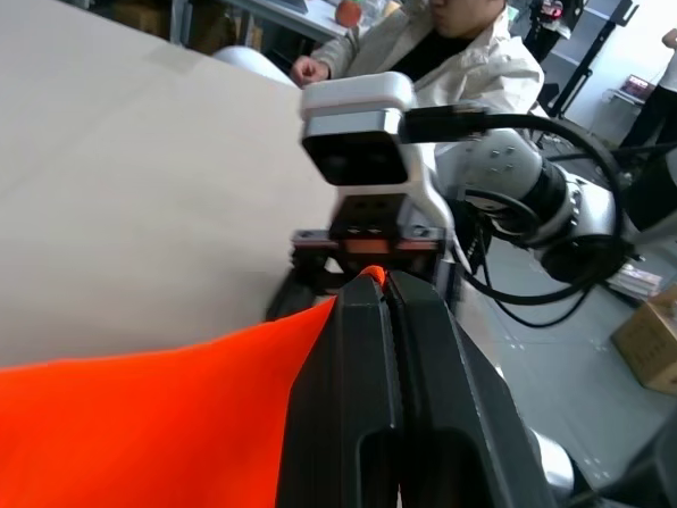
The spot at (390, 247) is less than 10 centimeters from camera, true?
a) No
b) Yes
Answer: a
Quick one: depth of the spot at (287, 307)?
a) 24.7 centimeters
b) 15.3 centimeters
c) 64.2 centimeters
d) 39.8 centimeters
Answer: a
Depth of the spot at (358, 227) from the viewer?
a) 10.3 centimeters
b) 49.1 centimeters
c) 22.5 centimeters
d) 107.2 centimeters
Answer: c
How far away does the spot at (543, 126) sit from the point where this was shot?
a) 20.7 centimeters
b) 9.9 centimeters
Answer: a
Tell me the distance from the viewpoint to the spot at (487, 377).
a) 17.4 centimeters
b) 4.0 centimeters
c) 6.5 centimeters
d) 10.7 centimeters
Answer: c
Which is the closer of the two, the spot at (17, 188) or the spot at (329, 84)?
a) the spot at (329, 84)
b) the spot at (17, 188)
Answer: a
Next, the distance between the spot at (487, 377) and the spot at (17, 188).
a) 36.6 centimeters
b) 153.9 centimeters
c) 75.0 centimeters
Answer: a
